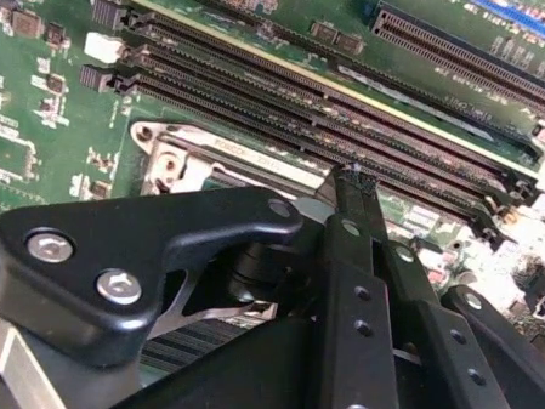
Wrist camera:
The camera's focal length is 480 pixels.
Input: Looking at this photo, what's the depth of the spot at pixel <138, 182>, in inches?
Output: The camera is 7.3 inches from the spot at pixel <138, 182>.
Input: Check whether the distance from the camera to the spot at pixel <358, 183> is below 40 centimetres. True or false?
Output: True
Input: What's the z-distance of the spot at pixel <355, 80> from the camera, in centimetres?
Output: It's roughly 13.8 centimetres from the lens.
